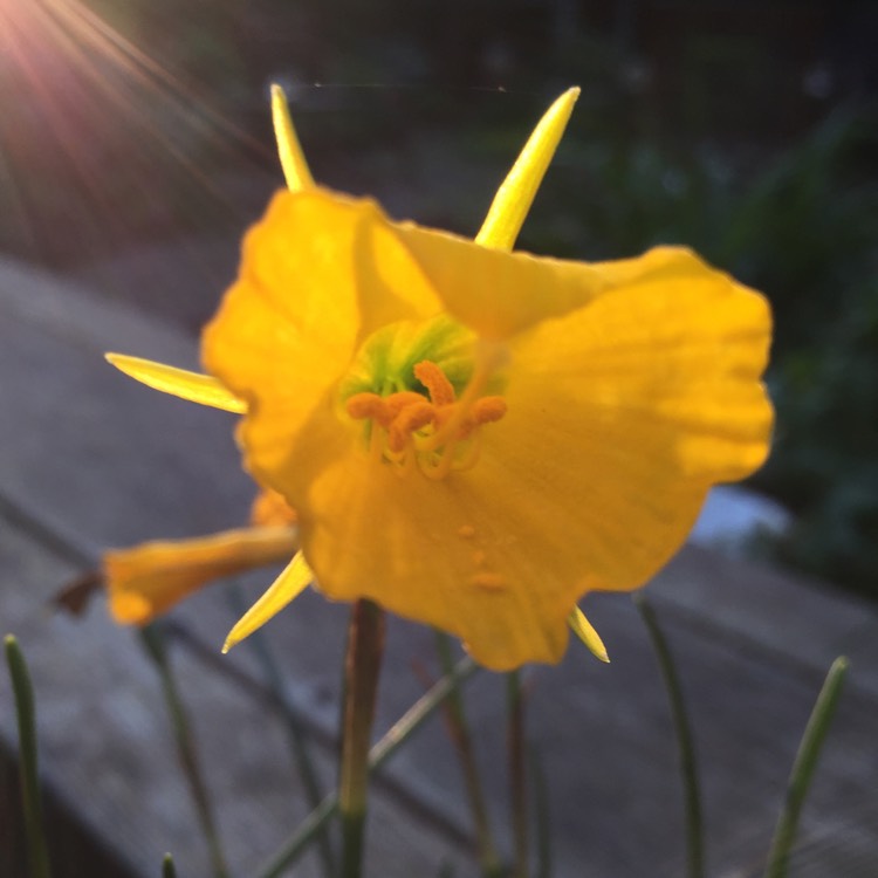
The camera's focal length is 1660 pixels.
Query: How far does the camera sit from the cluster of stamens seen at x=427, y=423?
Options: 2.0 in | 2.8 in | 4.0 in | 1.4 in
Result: 4.0 in
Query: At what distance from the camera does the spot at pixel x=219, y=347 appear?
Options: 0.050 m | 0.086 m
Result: 0.086 m
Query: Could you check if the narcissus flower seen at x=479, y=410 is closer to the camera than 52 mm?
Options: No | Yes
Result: No
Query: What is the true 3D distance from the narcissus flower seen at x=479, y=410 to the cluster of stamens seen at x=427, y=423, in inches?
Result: 0.2 in
